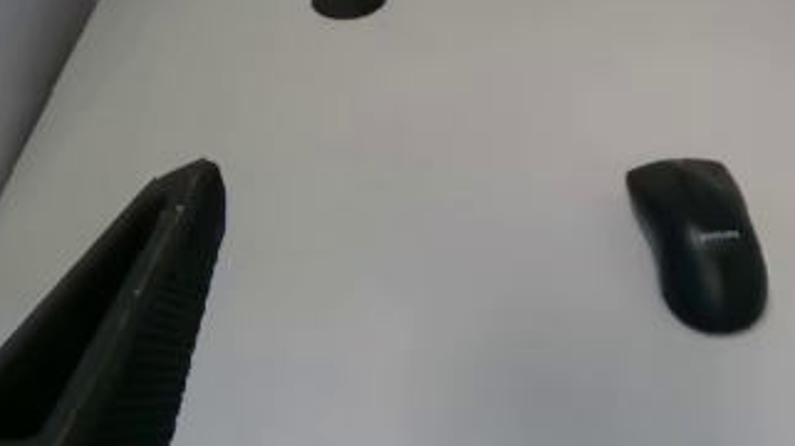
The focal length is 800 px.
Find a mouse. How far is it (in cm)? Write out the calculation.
Location: (684, 194)
Edge pixels: (674, 160), (732, 334)
Apparent size = √((732 − 674)² + (334 − 160)²) = 183 px
Real size ≈ 10.2 cm
Distance from the camera = focal length × real size / apparent size = 800 × 10.2 / 183 = 44.6 cm
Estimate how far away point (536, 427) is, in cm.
37.0
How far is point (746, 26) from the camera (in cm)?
58.5
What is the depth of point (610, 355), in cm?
39.6
